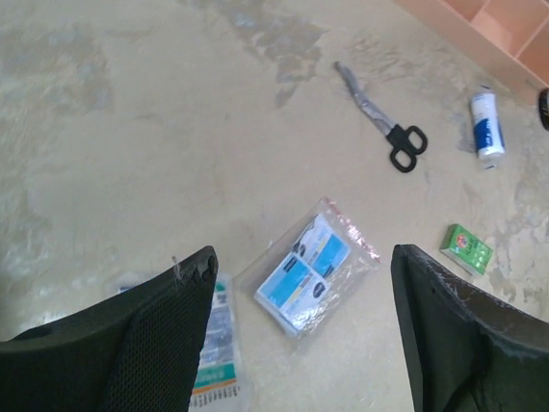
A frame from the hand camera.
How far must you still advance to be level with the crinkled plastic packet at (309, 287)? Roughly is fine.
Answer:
0.10m
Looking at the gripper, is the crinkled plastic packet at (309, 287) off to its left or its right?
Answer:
left
